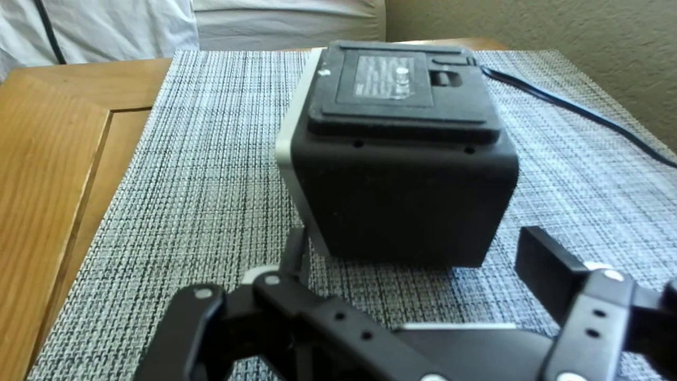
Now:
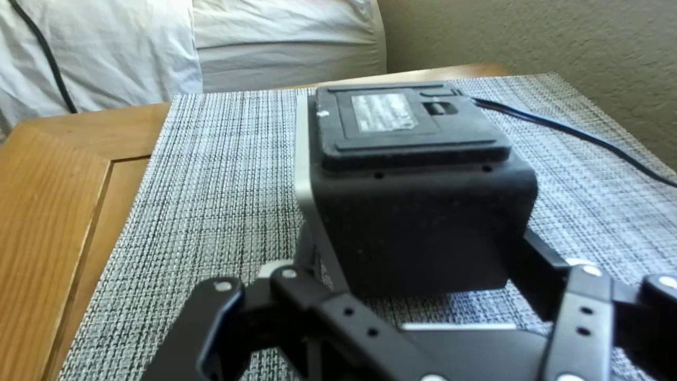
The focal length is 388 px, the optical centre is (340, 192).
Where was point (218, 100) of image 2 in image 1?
[220, 58]
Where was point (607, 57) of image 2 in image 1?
[606, 38]
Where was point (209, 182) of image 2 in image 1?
[212, 134]
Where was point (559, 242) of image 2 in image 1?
[553, 203]
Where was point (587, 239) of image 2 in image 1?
[580, 202]
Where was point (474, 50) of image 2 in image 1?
[474, 28]
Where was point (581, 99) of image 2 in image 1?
[579, 76]
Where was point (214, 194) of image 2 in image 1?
[217, 145]
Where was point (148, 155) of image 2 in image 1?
[149, 107]
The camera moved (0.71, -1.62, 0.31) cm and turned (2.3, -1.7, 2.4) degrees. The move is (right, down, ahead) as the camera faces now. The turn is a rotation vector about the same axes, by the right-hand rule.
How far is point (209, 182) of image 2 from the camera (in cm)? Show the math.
Match in image 1: (212, 134)
Lens distortion: small
Corrected for the turn = (212, 134) rotated by (-2.3, 1.7, -2.4) degrees = (223, 155)
Parallax in y = 155 − 182 = -27 px
Pixels from centre = 155 − 192 = -37 px
Depth = (focal length × move down − pixels from centre × move ahead) / parallax = (388 × (-1.62) − (-37) × 0.31) / (-27) = (-628.56 − (-11.47)) / (-27) = -617.09 / (-27) = 22.9 cm
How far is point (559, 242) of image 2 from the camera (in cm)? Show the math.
Match in image 1: (553, 203)
Lens distortion: small
Corrected for the turn = (553, 203) rotated by (-2.3, 1.7, -2.4) degrees = (569, 210)
Parallax in y = 210 − 242 = -32 px
Pixels from centre = 210 − 192 = 18 px
Depth = (focal length × move down − pixels from centre × move ahead) / parallax = (388 × (-1.62) − 18 × 0.31) / (-32) = (-628.56 − 5.58) / (-32) = -634.14 / (-32) = 19.8 cm
